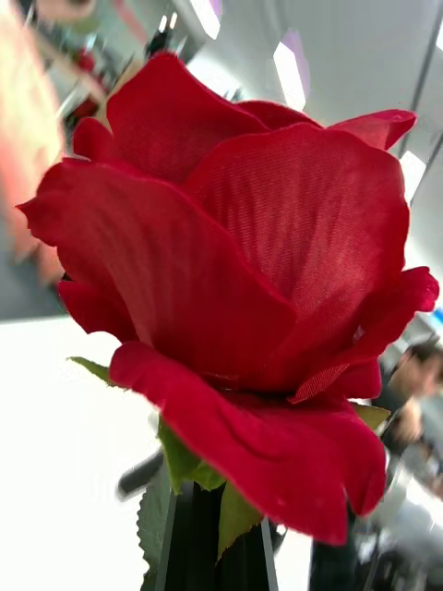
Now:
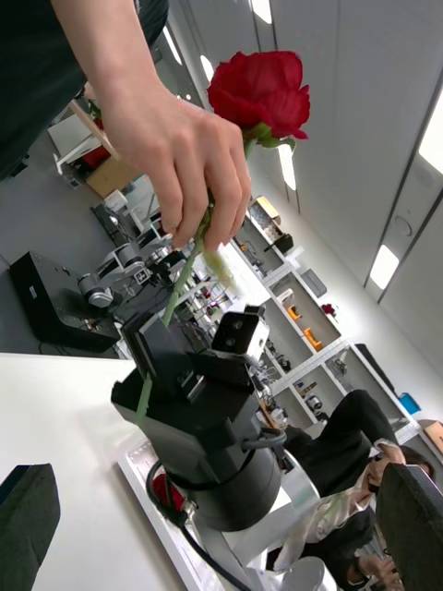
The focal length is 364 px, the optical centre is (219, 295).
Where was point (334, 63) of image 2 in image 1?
out of view
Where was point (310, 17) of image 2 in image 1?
out of view
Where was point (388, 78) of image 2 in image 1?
out of view
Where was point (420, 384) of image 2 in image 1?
out of view
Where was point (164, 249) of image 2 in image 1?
hidden
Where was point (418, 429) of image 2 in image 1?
out of view
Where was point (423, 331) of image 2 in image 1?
out of view
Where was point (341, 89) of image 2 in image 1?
out of view
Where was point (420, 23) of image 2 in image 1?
out of view
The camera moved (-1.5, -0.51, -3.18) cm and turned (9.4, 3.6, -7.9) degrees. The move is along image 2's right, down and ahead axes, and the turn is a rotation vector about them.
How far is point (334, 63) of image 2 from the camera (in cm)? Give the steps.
Match in image 1: out of view, so can't triangulate
Depth ≈ 291.5 cm
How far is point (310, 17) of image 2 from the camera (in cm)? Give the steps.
Match in image 1: out of view, so can't triangulate
Depth ≈ 283.3 cm
